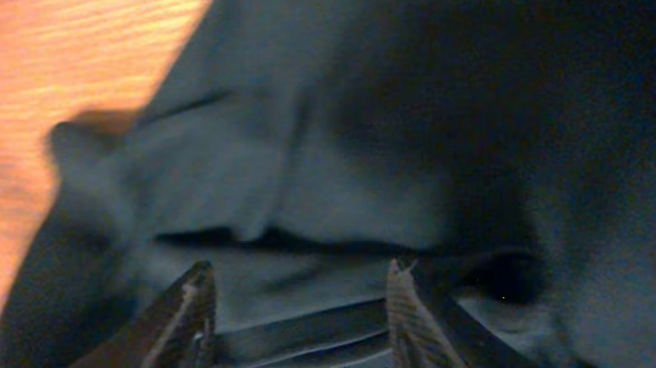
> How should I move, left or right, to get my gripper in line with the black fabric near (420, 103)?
right
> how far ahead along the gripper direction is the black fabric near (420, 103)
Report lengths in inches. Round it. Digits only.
3
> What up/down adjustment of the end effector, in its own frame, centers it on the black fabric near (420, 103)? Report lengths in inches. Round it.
up 1
